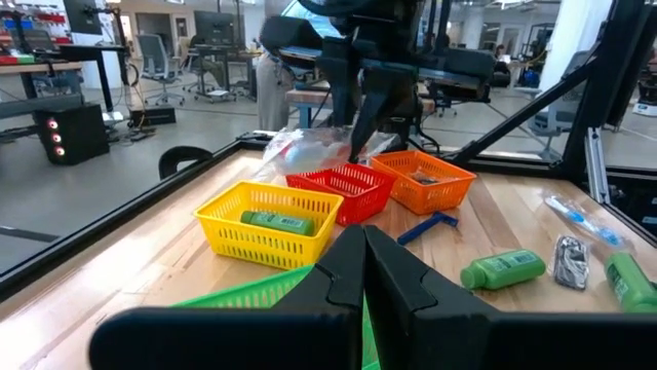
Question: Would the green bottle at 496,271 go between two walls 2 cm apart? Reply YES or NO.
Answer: NO.

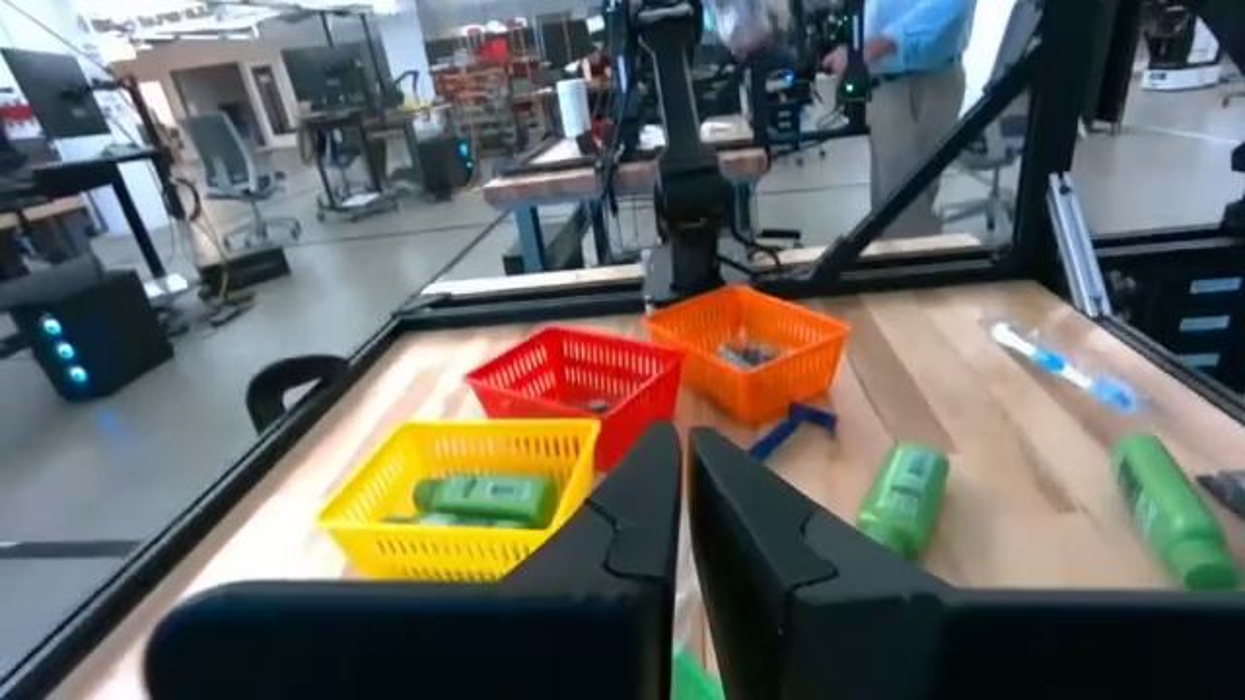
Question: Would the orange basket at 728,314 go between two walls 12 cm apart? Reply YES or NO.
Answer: NO.

